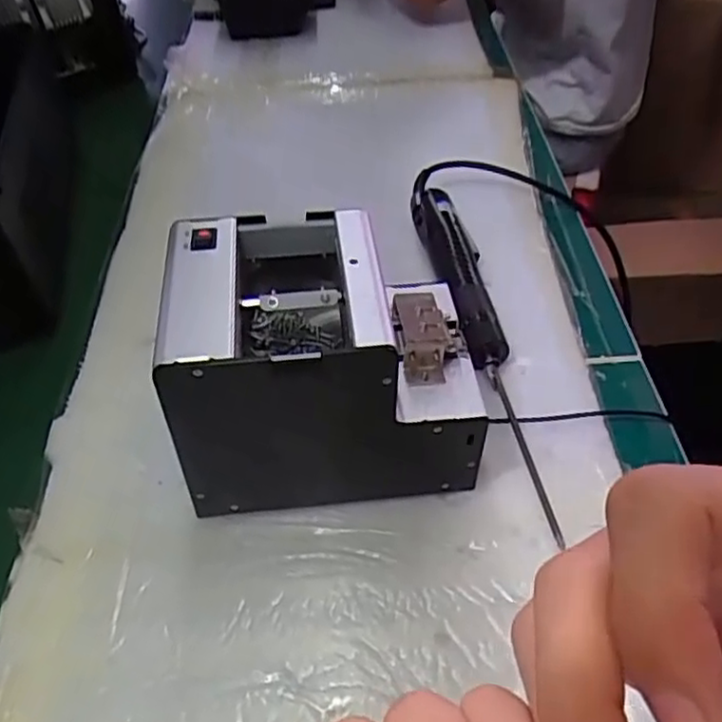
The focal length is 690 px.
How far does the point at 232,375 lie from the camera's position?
35.1cm

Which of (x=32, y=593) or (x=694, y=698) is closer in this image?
(x=694, y=698)

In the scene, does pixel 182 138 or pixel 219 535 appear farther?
pixel 182 138

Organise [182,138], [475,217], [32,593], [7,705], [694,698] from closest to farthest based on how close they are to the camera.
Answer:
[694,698], [7,705], [32,593], [475,217], [182,138]

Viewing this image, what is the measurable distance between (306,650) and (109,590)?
0.413 ft

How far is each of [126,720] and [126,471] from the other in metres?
0.163

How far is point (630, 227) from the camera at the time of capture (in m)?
1.208

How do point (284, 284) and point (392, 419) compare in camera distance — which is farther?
point (284, 284)

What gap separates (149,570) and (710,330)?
1.059m

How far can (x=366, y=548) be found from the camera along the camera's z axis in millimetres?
429

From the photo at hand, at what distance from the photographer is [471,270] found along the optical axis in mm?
557

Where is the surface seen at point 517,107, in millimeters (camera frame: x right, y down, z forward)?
(189, -306, 837)

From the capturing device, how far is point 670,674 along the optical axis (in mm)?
109

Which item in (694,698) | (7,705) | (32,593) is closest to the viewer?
(694,698)

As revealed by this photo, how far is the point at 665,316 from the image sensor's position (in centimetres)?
113.5

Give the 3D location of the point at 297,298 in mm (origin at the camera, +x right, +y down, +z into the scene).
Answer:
(-36, -36, 398)

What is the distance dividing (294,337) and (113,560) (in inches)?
7.05

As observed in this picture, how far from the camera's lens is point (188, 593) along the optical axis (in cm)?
41.3

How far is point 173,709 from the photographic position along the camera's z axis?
1.213ft

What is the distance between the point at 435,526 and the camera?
43.9 centimetres

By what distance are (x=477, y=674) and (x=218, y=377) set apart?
0.693 feet

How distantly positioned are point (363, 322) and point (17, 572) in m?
0.270

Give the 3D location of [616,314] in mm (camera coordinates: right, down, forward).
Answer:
(211, -38, 574)
